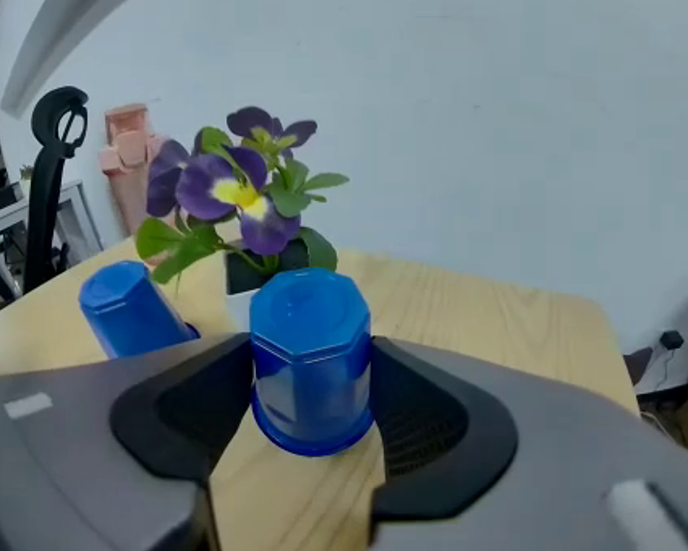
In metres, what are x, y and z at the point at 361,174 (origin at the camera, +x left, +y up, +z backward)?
(-0.037, 0.190, -0.437)

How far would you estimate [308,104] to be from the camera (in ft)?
1.234

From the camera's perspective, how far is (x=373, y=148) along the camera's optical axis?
0.401 metres

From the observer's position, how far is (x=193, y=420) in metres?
0.062

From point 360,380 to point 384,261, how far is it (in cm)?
17.5

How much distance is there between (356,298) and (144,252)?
0.105m

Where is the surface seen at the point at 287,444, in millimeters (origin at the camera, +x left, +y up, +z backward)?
(25, -85, -111)

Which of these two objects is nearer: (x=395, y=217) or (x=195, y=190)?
(x=195, y=190)

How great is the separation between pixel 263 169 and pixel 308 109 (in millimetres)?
390

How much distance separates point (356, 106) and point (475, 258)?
376mm

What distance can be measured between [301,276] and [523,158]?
45.1 cm

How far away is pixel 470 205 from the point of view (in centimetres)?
41.8

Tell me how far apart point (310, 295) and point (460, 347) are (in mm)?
137

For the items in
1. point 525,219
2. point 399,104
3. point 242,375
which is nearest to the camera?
point 242,375

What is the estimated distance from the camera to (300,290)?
0.097 meters

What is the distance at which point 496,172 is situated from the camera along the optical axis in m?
0.371

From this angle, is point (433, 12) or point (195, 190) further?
point (433, 12)

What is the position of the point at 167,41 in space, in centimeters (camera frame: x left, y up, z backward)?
(42.3, 54.8, -32.4)

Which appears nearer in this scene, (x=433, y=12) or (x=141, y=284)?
(x=141, y=284)

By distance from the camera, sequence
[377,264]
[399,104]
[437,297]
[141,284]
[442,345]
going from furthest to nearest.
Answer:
[399,104], [377,264], [437,297], [442,345], [141,284]

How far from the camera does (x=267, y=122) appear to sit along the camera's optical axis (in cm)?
11.3

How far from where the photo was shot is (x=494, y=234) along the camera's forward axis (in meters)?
0.438

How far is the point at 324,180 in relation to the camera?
0.123 meters
